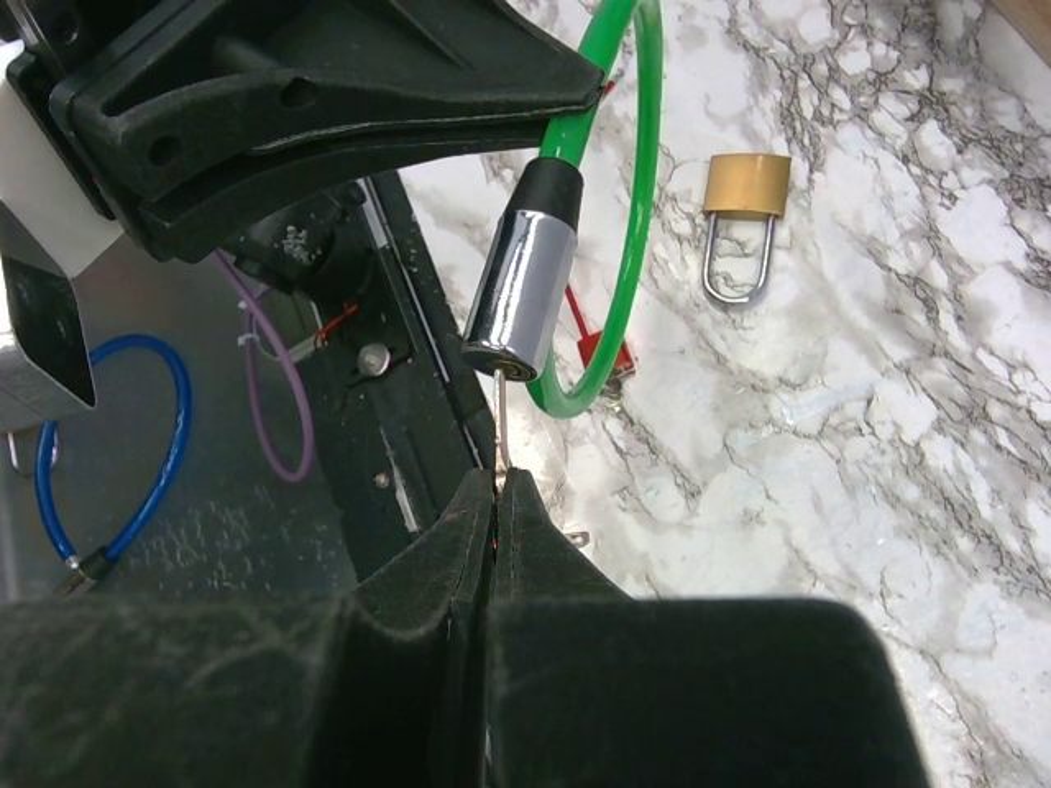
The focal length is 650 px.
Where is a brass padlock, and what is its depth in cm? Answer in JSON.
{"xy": [746, 181], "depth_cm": 46.2}
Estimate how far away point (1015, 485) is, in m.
0.385
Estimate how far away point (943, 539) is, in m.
0.391
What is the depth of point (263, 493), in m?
0.552
